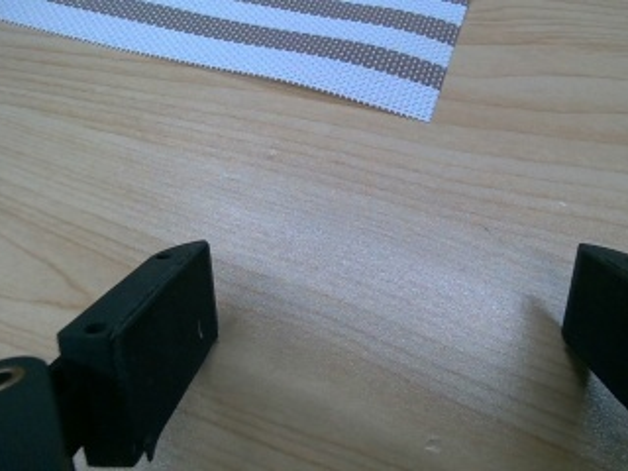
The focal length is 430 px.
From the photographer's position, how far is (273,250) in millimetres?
114

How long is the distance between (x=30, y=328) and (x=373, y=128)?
4.16 inches

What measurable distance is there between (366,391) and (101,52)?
5.71 inches

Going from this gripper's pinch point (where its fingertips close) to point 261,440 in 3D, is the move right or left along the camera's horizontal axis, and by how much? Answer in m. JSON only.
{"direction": "left", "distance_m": 0.030}

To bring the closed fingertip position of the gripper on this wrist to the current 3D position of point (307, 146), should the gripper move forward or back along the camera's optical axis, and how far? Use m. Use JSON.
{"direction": "forward", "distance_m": 0.018}

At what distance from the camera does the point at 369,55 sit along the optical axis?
145mm

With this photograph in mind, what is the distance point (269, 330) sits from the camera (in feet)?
0.341

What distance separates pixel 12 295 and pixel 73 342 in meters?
0.071

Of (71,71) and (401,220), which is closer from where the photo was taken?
(401,220)

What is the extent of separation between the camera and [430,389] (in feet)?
0.309

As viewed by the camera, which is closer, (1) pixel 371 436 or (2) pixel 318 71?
(1) pixel 371 436

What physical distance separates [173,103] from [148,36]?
0.118 ft

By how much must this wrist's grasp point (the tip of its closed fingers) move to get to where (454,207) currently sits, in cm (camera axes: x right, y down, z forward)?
(2.0, -1.4, 0.5)

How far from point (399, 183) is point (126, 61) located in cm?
10.5

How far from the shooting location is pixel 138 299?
0.067m

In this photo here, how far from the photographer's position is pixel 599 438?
0.086m

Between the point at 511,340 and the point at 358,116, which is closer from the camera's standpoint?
the point at 511,340

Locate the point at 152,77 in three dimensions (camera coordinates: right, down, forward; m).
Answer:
(-0.054, -0.053, 0.148)

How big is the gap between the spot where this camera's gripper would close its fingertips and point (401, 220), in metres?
0.012

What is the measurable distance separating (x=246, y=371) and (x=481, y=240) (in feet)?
0.223

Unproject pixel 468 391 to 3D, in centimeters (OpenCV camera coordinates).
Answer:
(3.5, 3.5, 9.3)

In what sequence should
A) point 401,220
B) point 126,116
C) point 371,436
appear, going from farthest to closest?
point 126,116 > point 401,220 > point 371,436

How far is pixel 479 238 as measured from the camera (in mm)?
111

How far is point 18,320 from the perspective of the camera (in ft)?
0.364

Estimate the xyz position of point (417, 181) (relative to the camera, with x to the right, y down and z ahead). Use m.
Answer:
(0.030, -0.016, 0.121)

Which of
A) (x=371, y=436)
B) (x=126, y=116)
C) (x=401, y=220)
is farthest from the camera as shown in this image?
(x=126, y=116)

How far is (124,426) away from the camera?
0.202 feet
